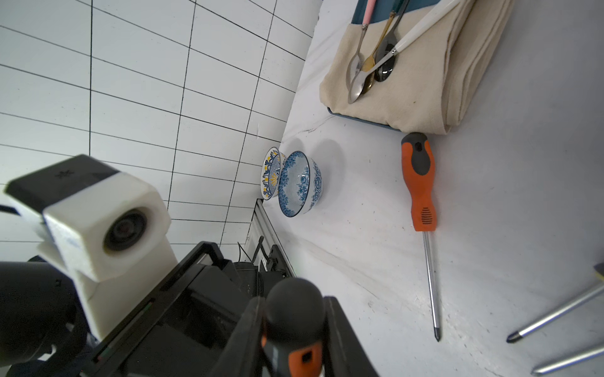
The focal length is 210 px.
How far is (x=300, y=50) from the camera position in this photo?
575 millimetres

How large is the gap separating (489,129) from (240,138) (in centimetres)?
54.7

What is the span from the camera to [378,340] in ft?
0.88

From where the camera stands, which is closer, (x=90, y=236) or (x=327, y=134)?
(x=90, y=236)

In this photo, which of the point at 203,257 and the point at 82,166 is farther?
the point at 203,257

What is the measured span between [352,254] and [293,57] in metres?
0.51

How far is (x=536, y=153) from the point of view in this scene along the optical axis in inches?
6.65

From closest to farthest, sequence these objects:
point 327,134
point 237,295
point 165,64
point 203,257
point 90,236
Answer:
point 90,236 < point 237,295 < point 203,257 < point 327,134 < point 165,64

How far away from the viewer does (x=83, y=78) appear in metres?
0.44

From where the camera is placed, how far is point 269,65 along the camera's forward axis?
565 millimetres

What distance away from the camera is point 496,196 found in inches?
7.34

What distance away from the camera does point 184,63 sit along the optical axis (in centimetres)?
49.6

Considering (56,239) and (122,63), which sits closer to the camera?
(56,239)

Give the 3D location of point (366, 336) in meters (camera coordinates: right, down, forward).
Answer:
(0.097, 0.186, 0.284)

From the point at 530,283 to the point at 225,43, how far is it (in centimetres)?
62.9

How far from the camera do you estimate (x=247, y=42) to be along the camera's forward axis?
0.53m

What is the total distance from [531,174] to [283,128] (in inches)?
21.83

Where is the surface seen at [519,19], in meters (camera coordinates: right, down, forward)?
(0.203, -0.142, 0.190)

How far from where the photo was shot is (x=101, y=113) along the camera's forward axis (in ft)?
1.56

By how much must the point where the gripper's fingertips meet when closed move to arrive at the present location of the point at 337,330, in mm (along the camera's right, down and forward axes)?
(14, -5, -23)

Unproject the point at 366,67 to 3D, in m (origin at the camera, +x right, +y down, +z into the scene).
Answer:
(0.114, -0.177, 0.329)

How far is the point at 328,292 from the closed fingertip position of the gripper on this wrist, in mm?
294

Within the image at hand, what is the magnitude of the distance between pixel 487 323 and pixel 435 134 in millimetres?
178

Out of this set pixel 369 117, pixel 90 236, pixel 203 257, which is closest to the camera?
pixel 90 236

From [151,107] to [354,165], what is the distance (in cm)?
49.0

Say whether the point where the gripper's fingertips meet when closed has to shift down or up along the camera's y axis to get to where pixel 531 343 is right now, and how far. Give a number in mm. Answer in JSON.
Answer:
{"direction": "down", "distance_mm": 57}

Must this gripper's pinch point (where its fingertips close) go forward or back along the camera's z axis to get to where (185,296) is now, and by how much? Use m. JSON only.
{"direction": "forward", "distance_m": 0.023}
